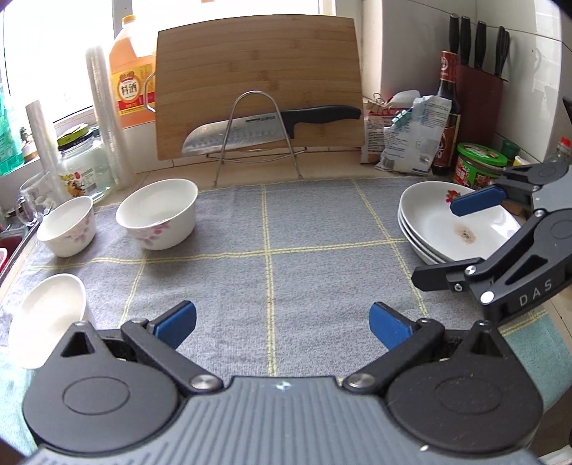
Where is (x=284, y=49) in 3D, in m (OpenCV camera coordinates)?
(0.002, -0.316, 0.360)

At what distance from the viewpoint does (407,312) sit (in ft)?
0.746

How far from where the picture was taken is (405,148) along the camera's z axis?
41.4 centimetres

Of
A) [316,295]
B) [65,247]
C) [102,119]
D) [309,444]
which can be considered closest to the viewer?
[309,444]

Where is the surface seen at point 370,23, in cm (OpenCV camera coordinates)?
(18.3, -45.3, 39.8)

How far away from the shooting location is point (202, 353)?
20.6 cm

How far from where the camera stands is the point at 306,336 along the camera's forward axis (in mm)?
218

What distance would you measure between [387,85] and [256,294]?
471 mm

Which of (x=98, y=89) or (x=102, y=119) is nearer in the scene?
(x=98, y=89)

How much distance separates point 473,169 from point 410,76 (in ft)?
0.767

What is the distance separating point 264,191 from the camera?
40.3 centimetres

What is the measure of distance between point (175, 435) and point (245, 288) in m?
0.227

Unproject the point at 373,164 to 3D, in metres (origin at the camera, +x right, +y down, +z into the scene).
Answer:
(0.173, -0.146, 0.478)

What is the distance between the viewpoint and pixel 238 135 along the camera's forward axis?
39.4cm

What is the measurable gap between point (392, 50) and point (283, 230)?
426 millimetres

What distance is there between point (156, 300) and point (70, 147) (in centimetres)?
36.5

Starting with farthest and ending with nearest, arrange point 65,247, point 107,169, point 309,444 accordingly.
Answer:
point 107,169, point 65,247, point 309,444

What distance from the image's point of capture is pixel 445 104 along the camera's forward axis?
35.3 centimetres

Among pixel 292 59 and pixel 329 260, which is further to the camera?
pixel 292 59

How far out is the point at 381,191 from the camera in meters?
0.396

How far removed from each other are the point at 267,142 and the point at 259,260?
0.697 feet

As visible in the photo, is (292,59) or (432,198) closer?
(432,198)

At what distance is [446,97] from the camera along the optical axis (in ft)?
1.180
